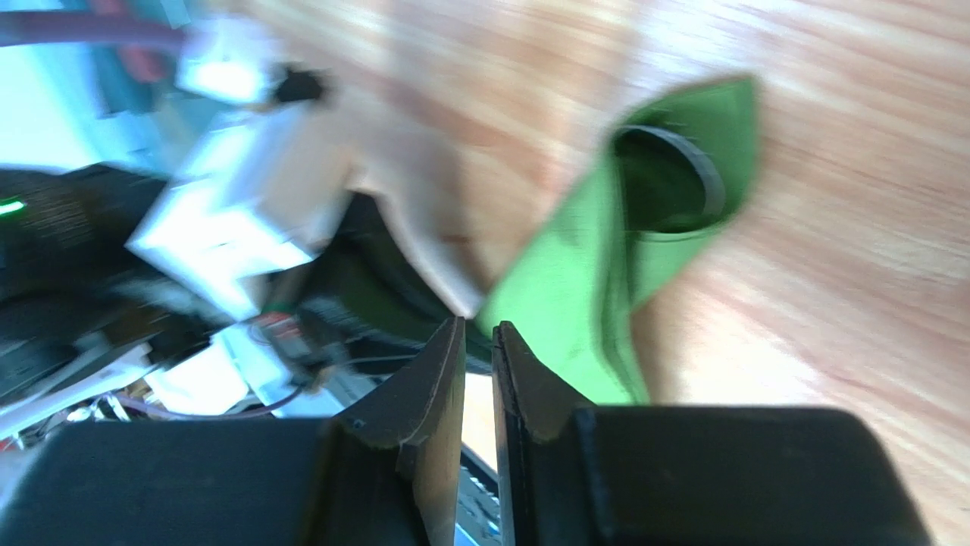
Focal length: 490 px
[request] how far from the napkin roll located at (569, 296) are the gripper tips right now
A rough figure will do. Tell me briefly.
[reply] 56 mm, roughly.
